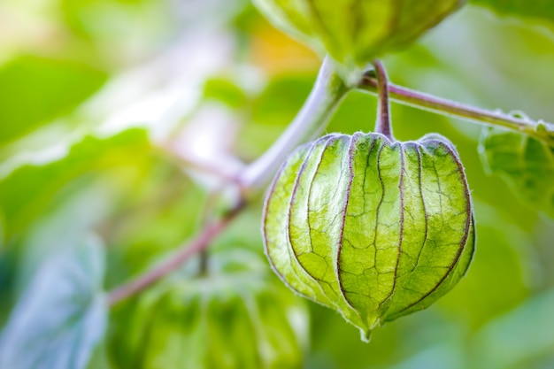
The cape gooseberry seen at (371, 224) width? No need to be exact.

3 cm

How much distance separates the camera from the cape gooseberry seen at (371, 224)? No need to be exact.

17 cm

